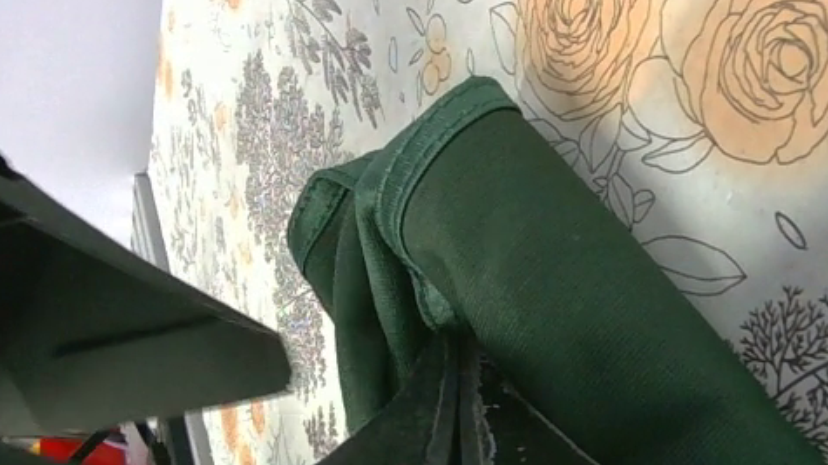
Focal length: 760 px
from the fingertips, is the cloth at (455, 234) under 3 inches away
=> yep
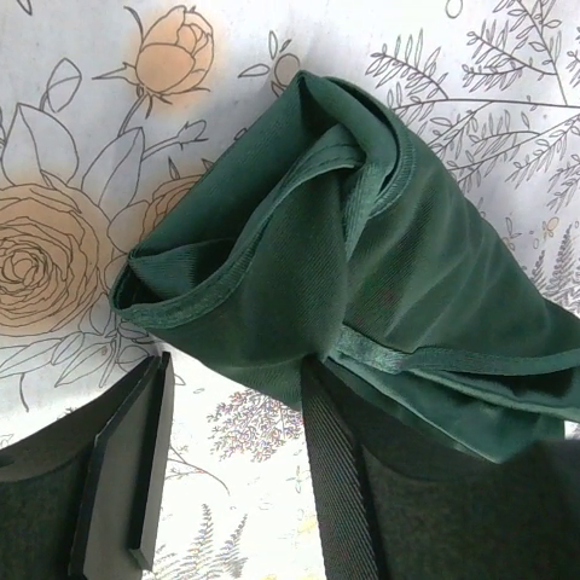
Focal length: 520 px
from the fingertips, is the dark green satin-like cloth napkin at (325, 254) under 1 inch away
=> nope
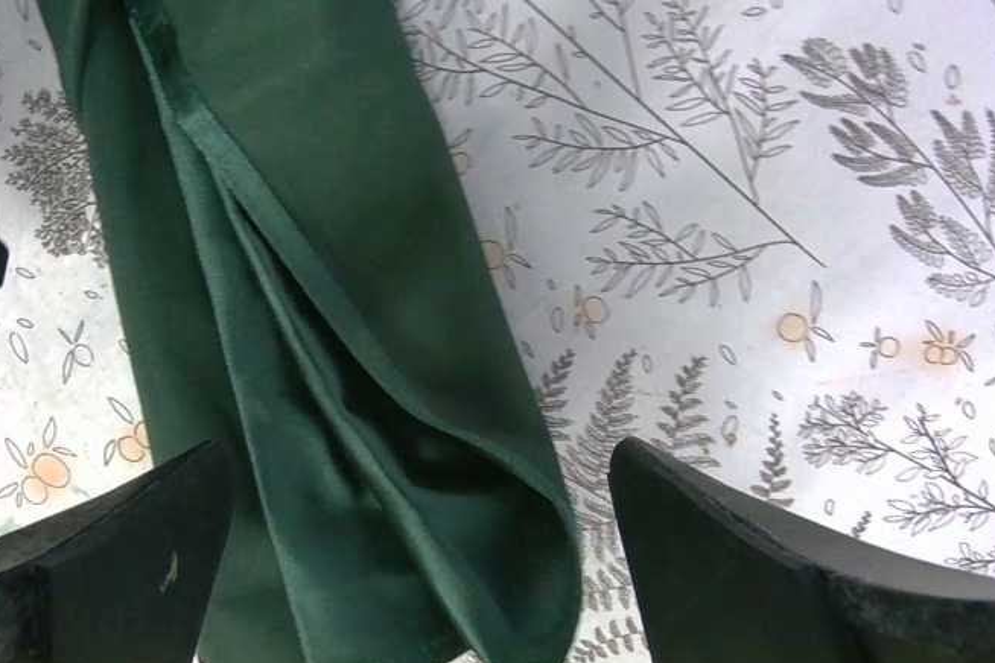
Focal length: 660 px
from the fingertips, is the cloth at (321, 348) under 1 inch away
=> nope
